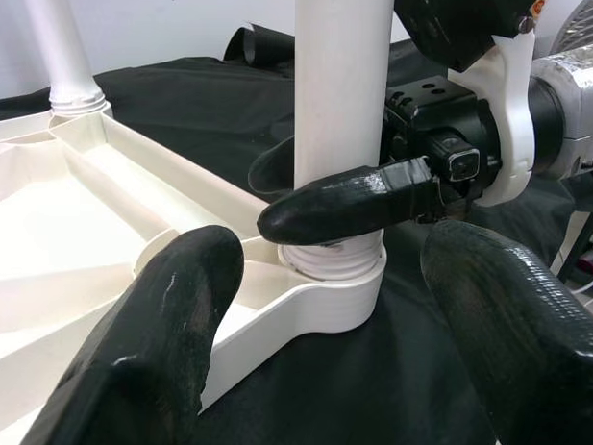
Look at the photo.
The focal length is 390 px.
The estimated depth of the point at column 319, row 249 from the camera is seventeen centimetres.
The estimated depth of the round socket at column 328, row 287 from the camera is eighteen centimetres.
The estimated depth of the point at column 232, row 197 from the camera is twenty-four centimetres.
